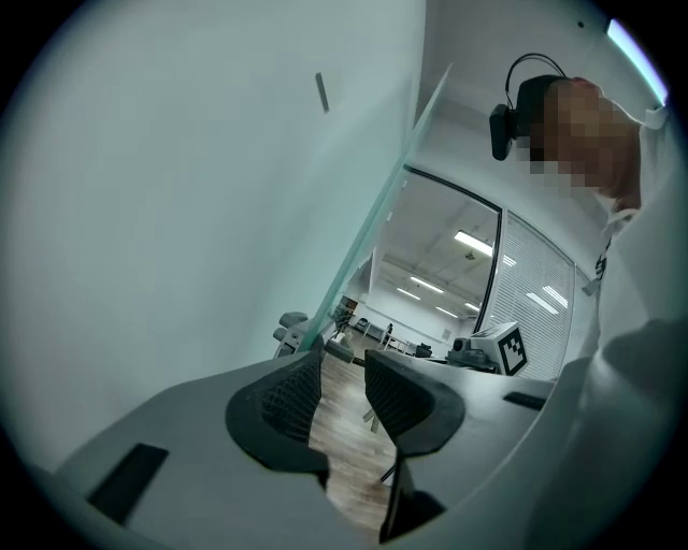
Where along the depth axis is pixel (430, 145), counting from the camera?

Looking through the camera, pixel (430, 145) is about 45.4 in away.

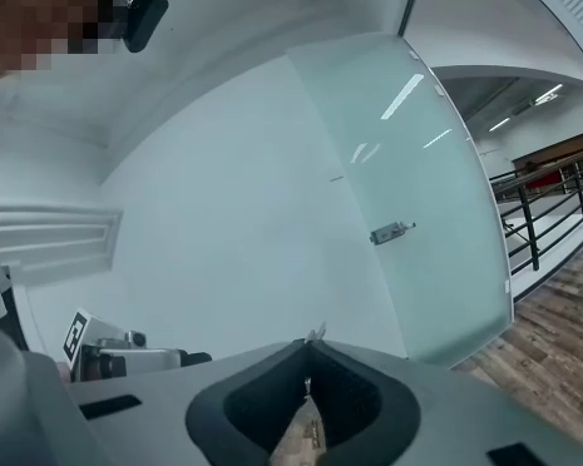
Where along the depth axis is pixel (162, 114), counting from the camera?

Looking through the camera, pixel (162, 114) is about 52.8 in away.

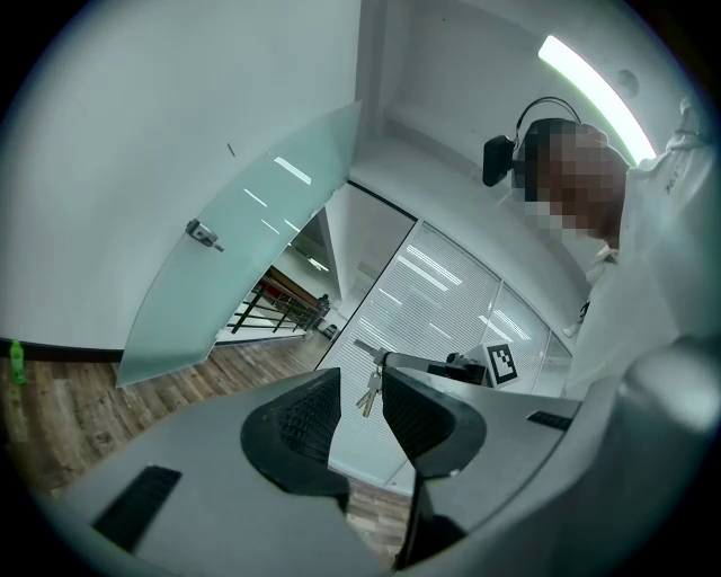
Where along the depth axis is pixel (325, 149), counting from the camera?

Looking through the camera, pixel (325, 149) is about 39.1 in away.

